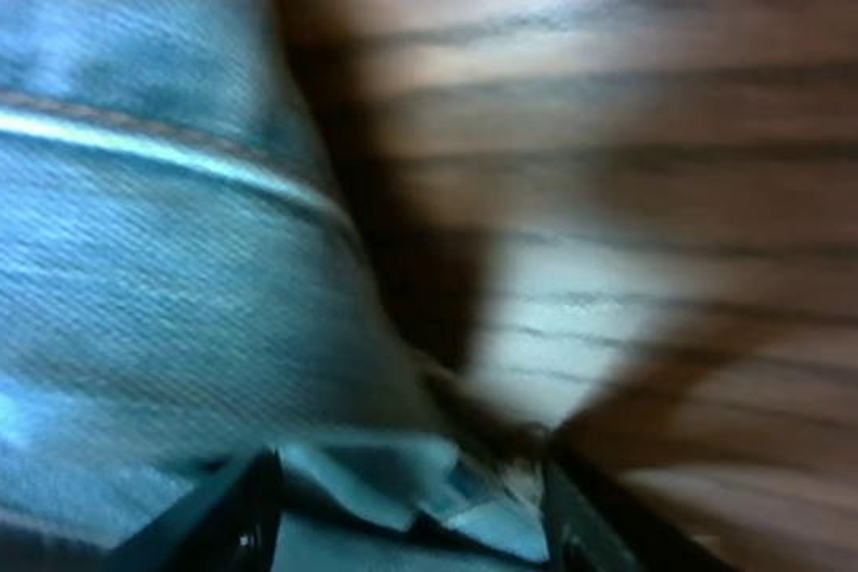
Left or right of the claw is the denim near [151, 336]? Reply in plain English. The denim near [151, 336] lies to the gripper's left.
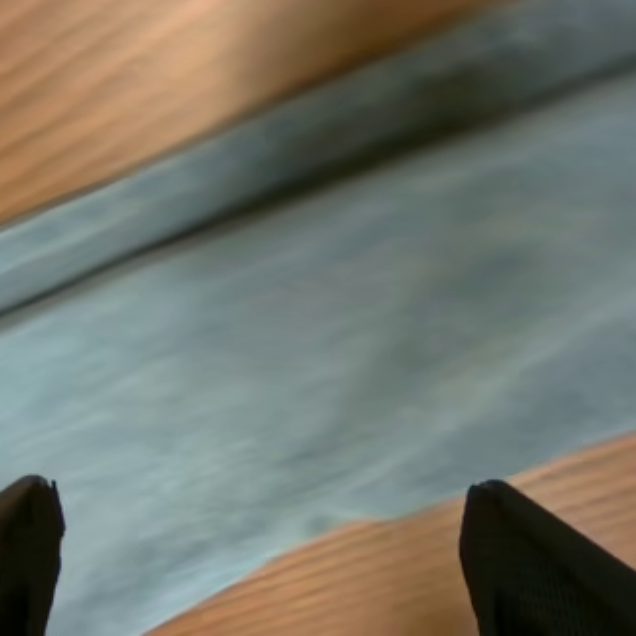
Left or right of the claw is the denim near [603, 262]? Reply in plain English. The denim near [603, 262] lies to the gripper's right.
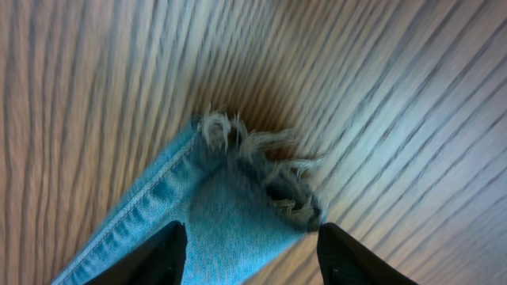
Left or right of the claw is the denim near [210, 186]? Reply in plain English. The denim near [210, 186] lies to the gripper's left.
